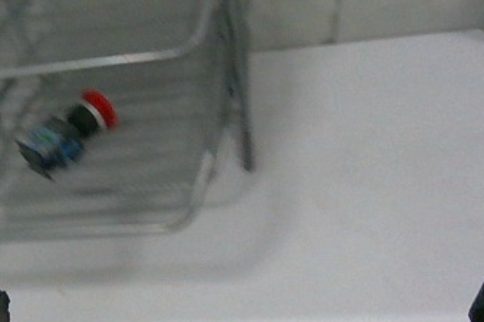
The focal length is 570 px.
### Moving forward 7.2 inches along where it's aimed, does the hand stay short of the button at x=66, y=131? Reply YES or NO.
YES

### In the left-right direction, how far is the button at x=66, y=131 from the fingers? I need it in inches.
left by 3.7 inches

